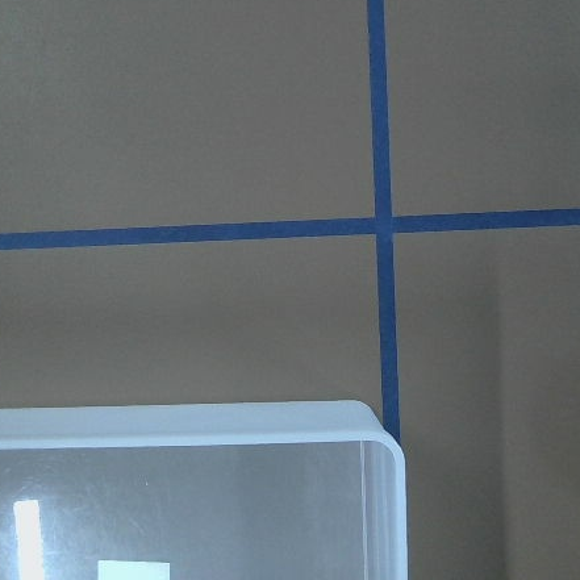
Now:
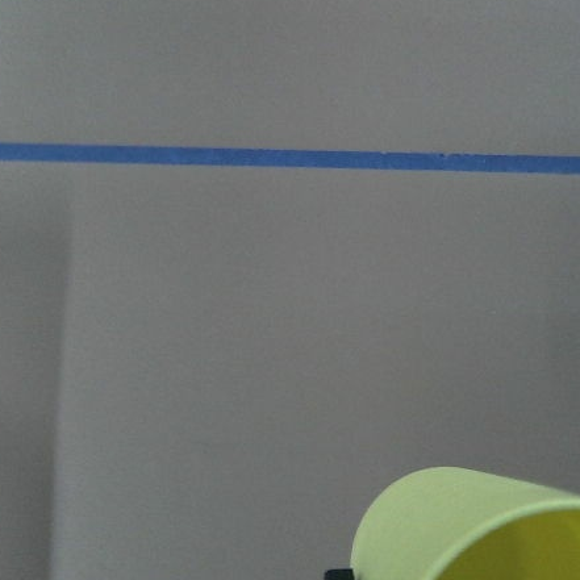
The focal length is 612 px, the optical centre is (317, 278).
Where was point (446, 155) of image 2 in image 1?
out of view
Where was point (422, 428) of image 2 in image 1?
out of view
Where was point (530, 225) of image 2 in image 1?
out of view
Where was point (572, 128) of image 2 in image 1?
out of view
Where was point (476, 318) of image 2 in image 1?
out of view
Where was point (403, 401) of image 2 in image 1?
out of view
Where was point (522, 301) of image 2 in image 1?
out of view
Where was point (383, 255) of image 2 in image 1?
out of view
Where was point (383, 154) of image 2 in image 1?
out of view
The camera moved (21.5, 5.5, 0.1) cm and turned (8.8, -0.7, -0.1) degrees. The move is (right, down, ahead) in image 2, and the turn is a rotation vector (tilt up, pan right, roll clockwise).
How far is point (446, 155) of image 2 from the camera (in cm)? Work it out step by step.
Same point in image 1: out of view, so can't triangulate
Depth ≈ 35.2 cm
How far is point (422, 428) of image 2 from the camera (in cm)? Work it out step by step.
Same point in image 1: out of view, so can't triangulate
Depth ≈ 33.6 cm
